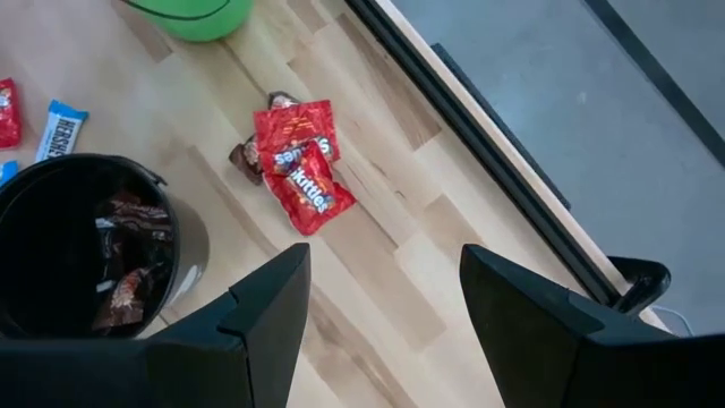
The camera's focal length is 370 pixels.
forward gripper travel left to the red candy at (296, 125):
28.5 centimeters
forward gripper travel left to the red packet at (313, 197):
25.2 centimeters
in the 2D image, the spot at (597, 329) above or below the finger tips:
below
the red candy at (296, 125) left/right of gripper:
left
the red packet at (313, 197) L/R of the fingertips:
left
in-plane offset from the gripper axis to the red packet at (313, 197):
left: 5.9 centimeters, down: 7.1 centimeters
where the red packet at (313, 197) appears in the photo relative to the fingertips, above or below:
above
